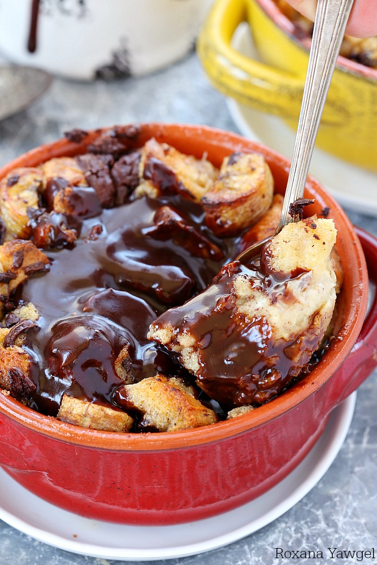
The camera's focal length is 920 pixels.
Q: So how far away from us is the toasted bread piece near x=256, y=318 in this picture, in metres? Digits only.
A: 0.296
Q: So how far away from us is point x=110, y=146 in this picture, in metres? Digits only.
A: 0.378
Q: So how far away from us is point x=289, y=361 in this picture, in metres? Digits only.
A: 0.298
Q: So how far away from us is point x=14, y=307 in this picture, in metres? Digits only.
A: 0.333
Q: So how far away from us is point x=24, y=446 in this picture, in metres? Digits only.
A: 0.310
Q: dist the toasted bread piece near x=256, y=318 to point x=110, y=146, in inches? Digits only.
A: 4.7
